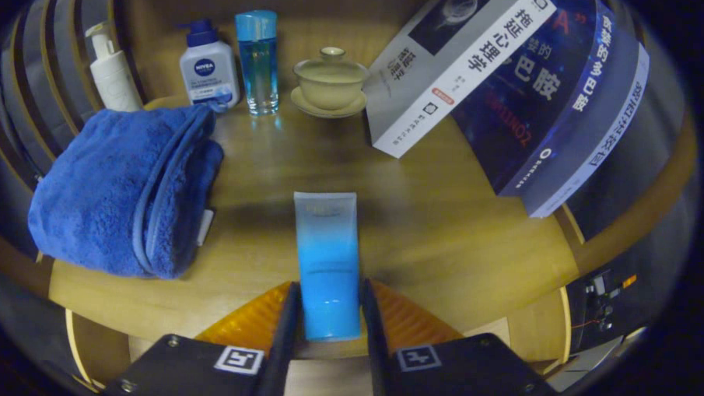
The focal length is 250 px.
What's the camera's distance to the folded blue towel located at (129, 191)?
0.112 metres
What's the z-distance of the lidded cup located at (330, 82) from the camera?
0.219 metres
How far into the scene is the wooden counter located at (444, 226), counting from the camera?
0.198 metres
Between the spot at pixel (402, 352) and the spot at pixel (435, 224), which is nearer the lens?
The spot at pixel (402, 352)
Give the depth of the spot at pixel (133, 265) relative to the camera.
0.106 metres
